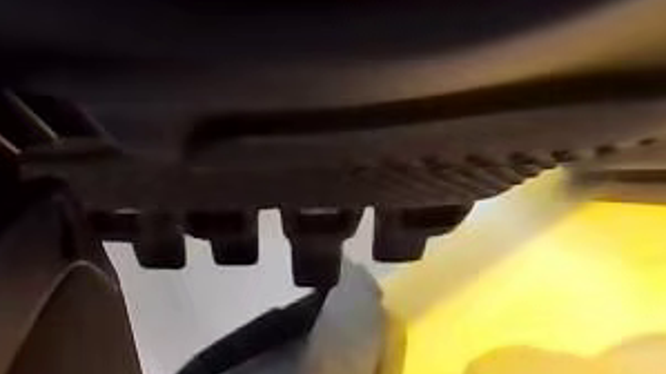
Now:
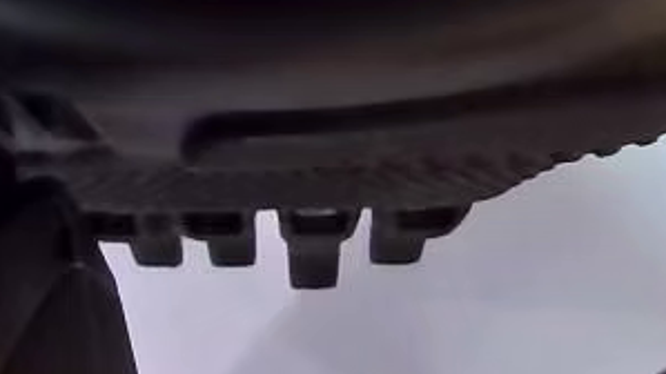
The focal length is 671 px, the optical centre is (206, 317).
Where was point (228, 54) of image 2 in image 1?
on the gripper
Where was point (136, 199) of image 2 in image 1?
on the gripper
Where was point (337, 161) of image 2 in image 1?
on the gripper
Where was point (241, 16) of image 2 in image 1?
on the gripper
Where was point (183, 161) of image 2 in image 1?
on the gripper
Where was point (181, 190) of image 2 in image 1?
on the gripper
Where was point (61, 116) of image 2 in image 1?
on the gripper
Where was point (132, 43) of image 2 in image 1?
on the gripper
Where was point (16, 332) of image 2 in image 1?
on the gripper
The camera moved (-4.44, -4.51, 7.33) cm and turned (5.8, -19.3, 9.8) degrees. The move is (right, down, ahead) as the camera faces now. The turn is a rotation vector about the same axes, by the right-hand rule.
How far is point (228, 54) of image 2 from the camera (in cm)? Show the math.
Same point in image 1: it moves with the camera, so can't triangulate
Estimated depth ≈ 5.3 cm
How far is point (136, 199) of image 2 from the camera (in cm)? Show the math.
Same point in image 1: it moves with the camera, so can't triangulate
Estimated depth ≈ 8.2 cm
